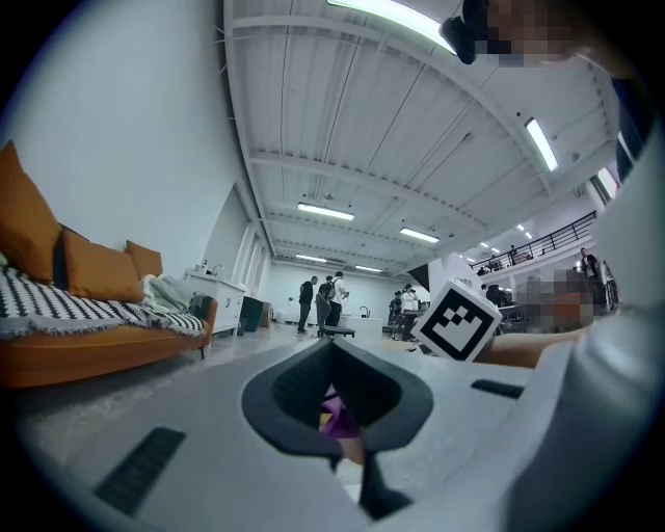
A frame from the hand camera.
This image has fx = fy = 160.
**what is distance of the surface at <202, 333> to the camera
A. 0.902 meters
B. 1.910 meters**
A

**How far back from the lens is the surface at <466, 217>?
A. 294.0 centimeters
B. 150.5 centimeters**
A

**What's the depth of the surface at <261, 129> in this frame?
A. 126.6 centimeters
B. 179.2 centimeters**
B

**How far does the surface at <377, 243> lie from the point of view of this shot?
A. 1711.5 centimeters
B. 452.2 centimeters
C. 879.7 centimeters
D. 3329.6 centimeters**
B

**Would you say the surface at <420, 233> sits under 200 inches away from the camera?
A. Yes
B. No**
A

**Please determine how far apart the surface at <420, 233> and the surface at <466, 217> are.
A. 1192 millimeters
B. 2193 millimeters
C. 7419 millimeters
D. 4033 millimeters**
A

